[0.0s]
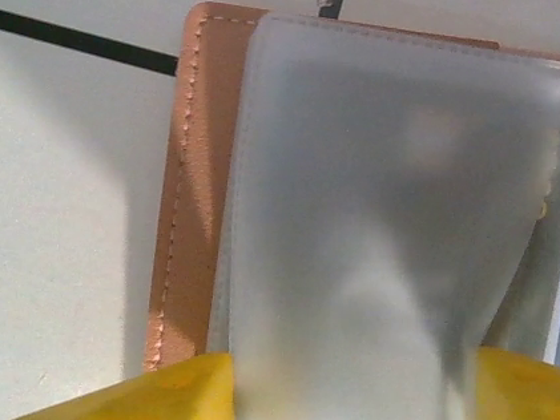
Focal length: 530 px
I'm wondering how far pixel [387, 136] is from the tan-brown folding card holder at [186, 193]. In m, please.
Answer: 0.041 m
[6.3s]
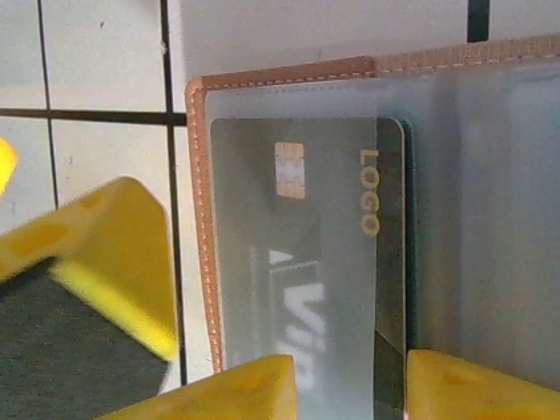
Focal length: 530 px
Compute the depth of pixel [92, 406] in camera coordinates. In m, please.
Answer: 0.103 m
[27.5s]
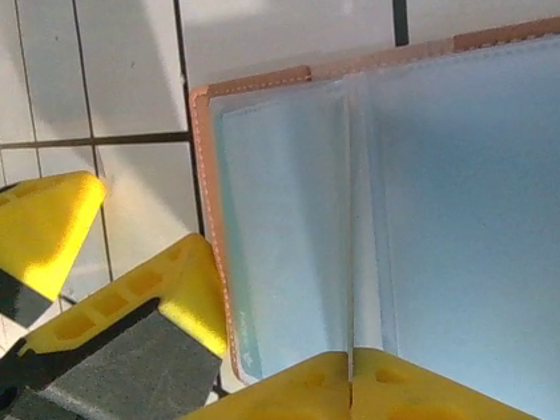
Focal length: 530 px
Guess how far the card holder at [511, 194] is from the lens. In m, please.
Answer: 0.094 m
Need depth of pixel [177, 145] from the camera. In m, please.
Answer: 0.206 m
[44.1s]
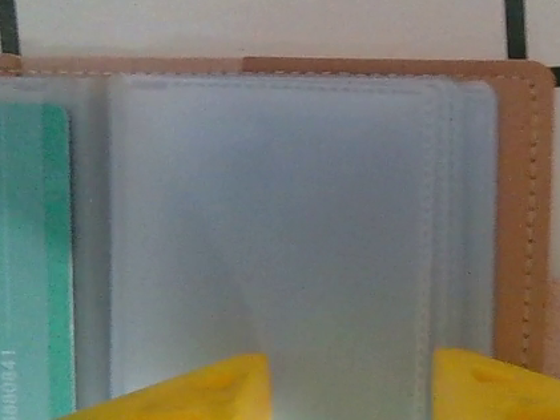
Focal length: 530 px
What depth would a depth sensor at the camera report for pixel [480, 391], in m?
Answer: 0.072 m
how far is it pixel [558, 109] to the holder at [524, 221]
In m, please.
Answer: 0.022 m
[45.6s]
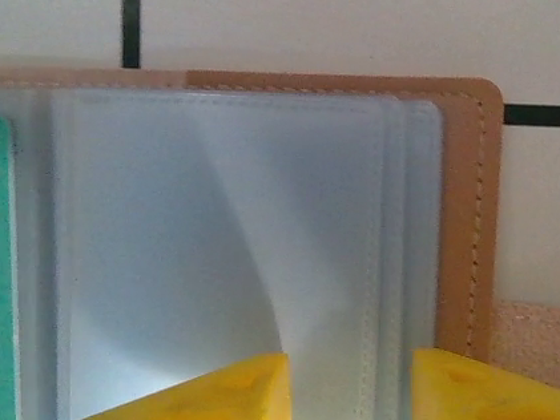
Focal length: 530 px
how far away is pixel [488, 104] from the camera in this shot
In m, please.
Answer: 0.090 m
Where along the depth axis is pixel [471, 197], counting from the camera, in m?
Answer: 0.092 m
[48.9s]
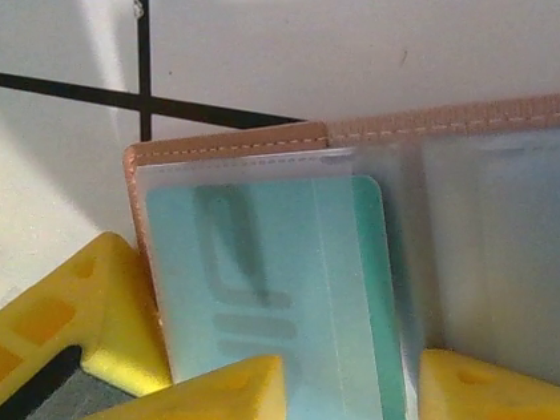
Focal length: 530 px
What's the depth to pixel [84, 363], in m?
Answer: 0.099 m
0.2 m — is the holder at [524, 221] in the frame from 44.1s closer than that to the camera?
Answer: yes
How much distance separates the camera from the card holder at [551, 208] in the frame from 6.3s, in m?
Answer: 0.072 m
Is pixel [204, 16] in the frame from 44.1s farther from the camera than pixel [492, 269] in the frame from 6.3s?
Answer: yes
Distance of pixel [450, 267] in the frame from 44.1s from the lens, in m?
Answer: 0.098 m
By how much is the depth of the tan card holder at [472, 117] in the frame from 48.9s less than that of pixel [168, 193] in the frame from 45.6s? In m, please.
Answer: 0.022 m
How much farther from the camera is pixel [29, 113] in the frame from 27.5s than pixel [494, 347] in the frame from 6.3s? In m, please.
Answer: 0.268 m
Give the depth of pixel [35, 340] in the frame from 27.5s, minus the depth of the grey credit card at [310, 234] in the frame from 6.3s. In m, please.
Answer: 0.049 m
